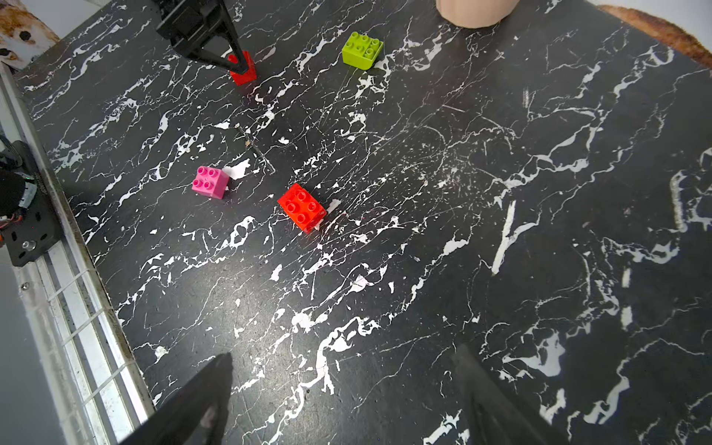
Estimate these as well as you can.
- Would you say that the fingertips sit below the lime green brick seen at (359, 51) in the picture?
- Yes.
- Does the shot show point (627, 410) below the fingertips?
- Yes.
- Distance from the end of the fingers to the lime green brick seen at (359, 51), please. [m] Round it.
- 0.36 m.
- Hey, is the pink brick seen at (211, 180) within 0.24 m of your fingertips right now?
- No.
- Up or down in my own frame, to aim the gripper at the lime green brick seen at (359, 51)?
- Up.
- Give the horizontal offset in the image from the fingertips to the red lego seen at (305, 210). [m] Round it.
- Left by 0.05 m.
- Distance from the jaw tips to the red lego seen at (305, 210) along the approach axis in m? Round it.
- 0.18 m.
